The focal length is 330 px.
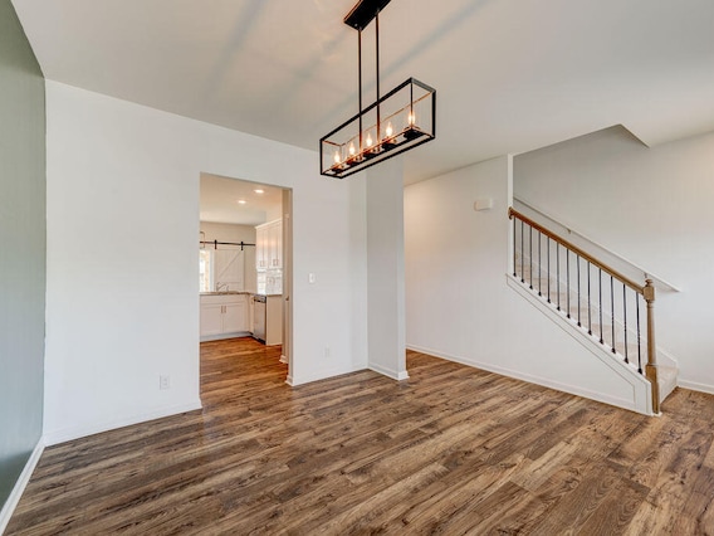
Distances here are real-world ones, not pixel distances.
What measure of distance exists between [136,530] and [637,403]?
3.83 metres

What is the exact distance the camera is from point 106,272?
277 cm

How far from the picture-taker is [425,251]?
16.9ft

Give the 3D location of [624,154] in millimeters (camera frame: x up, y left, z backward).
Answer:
(1365, -3216, -3872)

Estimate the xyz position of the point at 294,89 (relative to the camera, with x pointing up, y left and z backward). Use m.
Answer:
(1.41, 0.49, -2.67)

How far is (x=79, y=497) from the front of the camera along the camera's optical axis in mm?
1943

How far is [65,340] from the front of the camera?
2608mm

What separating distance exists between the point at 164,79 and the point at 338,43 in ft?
4.58

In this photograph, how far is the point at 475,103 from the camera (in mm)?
2851

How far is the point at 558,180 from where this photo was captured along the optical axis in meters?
4.50

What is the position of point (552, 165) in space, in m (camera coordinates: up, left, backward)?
(1.44, -2.76, -4.57)

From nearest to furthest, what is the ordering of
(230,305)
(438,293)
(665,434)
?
(665,434) → (438,293) → (230,305)

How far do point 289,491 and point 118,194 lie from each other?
2.63m

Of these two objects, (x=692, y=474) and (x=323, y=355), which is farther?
(x=323, y=355)

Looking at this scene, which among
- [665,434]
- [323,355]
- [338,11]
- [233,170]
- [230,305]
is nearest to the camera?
[338,11]

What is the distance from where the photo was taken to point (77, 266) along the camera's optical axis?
8.74 feet

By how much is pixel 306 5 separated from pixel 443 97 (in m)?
1.36

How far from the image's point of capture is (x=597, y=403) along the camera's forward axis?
123 inches

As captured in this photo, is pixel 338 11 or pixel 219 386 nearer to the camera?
pixel 338 11

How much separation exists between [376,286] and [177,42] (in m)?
3.02

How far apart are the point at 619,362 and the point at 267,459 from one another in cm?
321

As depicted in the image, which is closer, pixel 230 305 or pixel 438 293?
pixel 438 293

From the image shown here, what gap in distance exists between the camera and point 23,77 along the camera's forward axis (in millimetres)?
2099
